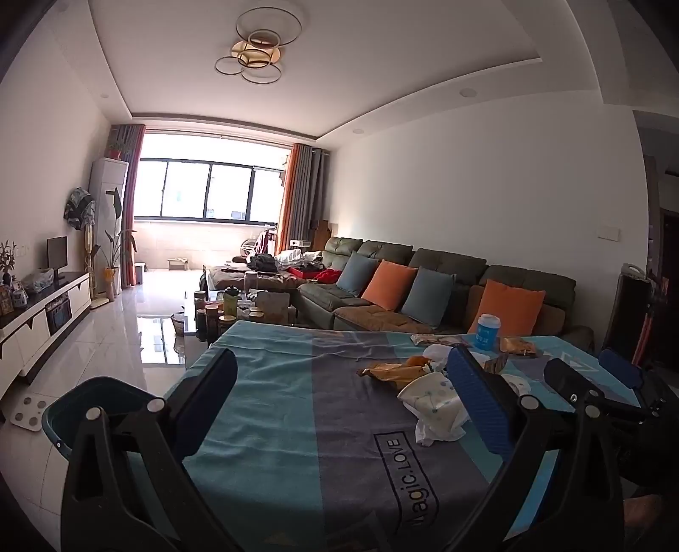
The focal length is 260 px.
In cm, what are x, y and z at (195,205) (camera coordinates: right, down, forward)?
(-270.5, -128.4, 414.0)

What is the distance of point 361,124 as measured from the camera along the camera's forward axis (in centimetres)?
283.6

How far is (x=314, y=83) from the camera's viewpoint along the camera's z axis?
202.7cm

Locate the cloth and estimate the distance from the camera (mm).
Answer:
(297, 424), 261 mm

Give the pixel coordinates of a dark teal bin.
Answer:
[93, 403]

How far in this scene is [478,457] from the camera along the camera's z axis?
0.683ft

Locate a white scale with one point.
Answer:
(29, 414)

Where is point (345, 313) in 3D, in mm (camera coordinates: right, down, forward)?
(23, 275, 1863)

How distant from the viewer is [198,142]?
3.38m

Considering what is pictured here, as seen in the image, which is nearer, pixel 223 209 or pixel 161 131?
pixel 161 131

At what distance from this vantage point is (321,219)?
13.290 ft

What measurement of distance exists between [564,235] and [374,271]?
1622 mm

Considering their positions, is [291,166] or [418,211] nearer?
[418,211]

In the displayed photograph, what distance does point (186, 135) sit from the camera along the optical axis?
116.26 inches

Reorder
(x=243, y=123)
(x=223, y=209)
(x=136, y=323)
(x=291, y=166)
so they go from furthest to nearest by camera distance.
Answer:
(x=223, y=209), (x=291, y=166), (x=243, y=123), (x=136, y=323)

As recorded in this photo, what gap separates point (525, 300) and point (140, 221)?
17.625 feet

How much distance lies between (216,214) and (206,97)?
8.224ft

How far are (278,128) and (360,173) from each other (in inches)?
54.26

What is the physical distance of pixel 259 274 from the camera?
2690mm

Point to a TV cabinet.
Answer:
[38,318]

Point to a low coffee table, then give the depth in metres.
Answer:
[191,322], 1.300 metres

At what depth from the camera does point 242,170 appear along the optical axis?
14.572 feet
